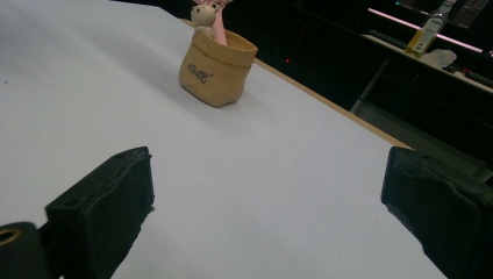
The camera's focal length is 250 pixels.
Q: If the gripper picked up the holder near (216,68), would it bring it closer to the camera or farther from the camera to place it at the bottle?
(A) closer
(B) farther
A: B
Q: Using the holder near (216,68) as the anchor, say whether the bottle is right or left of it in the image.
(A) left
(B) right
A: B
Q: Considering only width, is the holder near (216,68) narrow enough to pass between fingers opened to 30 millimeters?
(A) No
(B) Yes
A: A
